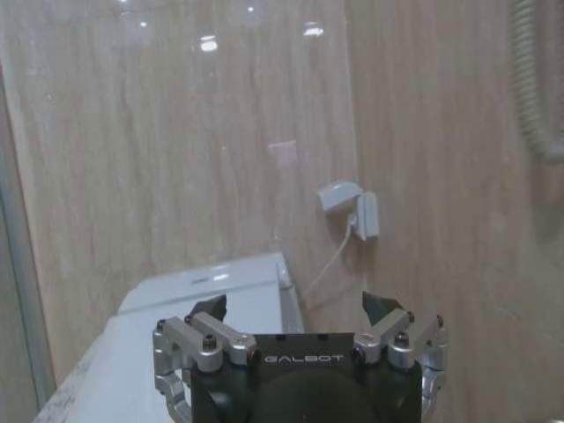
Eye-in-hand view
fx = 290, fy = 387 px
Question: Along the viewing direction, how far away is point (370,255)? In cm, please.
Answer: It's 87.7cm away.

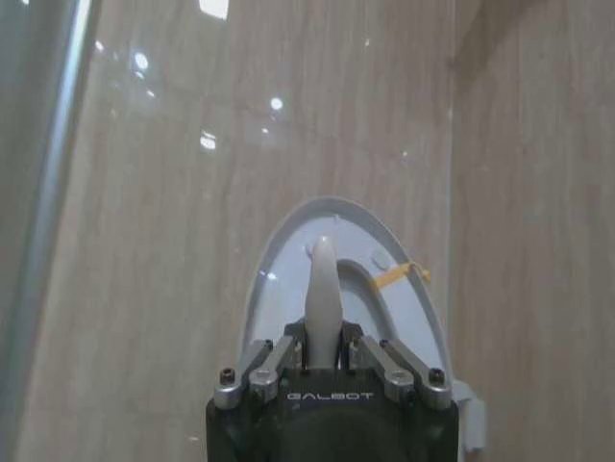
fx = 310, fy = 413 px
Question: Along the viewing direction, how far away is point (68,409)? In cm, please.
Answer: It's 64.4cm away.

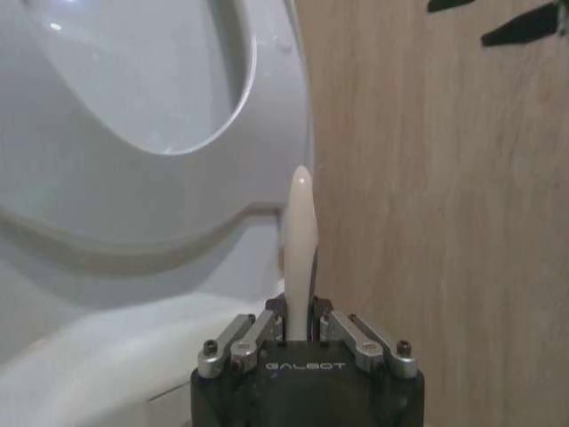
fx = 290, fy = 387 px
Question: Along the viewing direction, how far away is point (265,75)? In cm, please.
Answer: It's 31.7cm away.

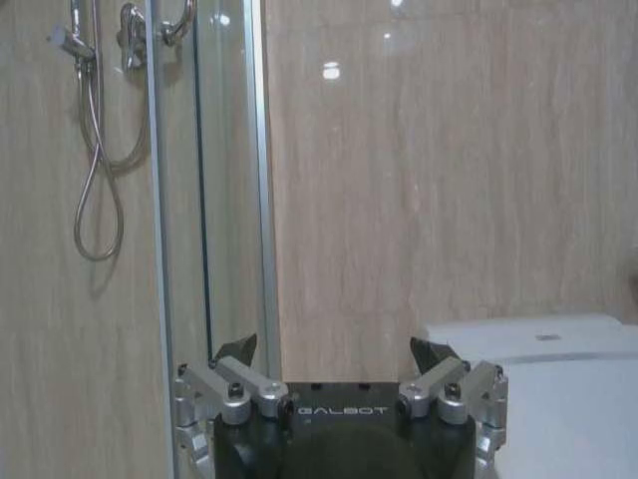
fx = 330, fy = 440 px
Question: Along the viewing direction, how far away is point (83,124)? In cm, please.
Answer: It's 95.5cm away.

